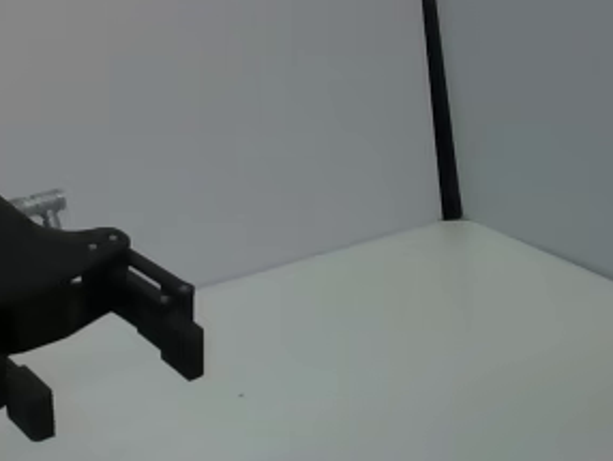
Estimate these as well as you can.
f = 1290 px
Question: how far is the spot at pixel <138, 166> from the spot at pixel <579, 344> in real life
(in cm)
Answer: 35.0 cm

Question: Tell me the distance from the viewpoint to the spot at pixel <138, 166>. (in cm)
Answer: 95.8 cm

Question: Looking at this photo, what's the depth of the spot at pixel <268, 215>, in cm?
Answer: 101.4 cm

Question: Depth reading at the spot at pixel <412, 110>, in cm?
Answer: 104.7 cm

